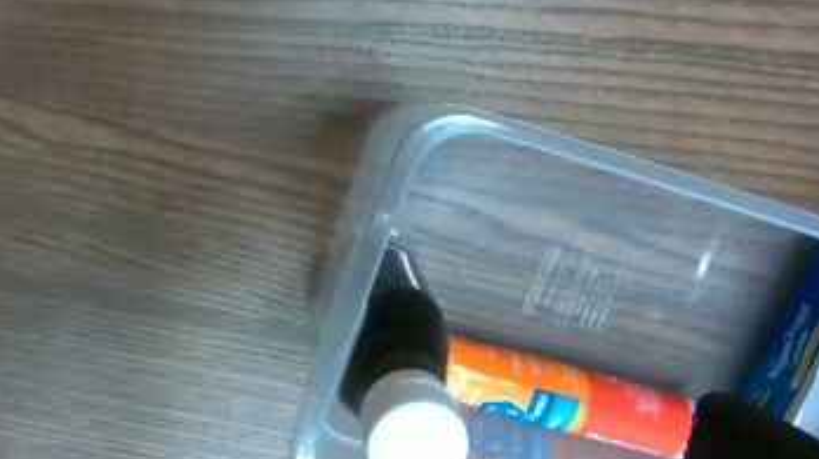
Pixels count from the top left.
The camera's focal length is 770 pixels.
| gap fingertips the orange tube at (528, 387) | 24.5cm |
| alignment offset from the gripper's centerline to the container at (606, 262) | 12.7cm to the right and 12.1cm down |
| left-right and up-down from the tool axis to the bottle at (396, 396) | 2.3cm to the right and 9.0cm down |
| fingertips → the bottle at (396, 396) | 13.5cm |
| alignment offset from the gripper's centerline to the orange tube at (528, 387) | 8.6cm to the right and 15.4cm down |
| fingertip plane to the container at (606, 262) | 21.2cm |
